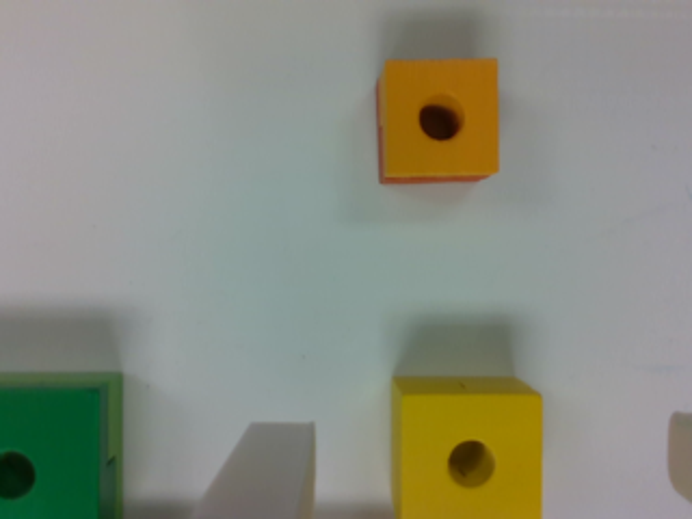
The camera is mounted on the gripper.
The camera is 26.2 centimetres above the table.
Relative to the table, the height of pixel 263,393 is 0.0 centimetres.
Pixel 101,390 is 2.5 centimetres above the table.
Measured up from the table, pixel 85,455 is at 2.8 centimetres.
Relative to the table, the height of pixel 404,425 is 3.0 centimetres.
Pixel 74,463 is 2.8 centimetres above the table.
